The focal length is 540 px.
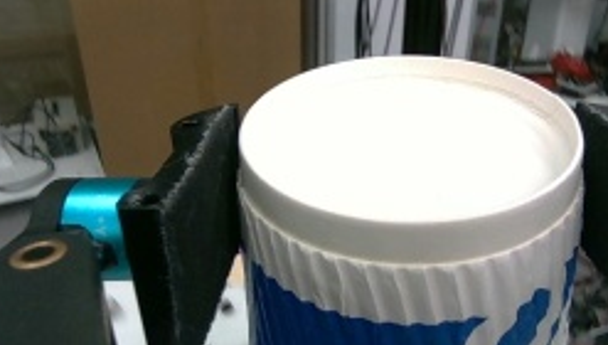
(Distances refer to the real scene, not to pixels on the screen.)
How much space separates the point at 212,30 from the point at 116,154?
0.54 meters

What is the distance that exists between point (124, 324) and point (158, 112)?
1.76 metres

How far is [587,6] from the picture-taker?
8.859 feet

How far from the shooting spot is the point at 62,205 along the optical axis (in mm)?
86

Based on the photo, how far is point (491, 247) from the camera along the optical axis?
0.235 ft

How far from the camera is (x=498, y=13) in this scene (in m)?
2.85

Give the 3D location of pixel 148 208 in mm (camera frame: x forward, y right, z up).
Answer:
(74, -20, -5)

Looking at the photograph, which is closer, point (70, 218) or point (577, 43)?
point (70, 218)

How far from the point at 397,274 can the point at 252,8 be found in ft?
6.08

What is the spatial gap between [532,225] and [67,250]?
6.3 cm

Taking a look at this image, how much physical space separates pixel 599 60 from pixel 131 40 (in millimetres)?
2485

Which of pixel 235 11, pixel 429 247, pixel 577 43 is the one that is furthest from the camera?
pixel 577 43

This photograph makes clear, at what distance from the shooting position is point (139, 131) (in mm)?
1895

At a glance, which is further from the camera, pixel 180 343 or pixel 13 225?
pixel 13 225

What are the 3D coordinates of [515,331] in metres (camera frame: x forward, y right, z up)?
(0.077, 0.032, -0.024)

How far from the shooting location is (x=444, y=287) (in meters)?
0.07

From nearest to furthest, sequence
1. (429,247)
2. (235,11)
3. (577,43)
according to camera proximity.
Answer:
(429,247), (235,11), (577,43)

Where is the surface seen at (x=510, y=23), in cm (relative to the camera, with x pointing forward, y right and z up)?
(294.5, 118.4, 85.3)

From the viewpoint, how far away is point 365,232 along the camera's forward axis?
0.07 meters

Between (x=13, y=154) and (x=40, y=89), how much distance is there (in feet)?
1.17

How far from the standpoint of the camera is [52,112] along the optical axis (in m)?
2.23

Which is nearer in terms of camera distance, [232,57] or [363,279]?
[363,279]

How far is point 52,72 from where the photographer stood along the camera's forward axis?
92.94 inches
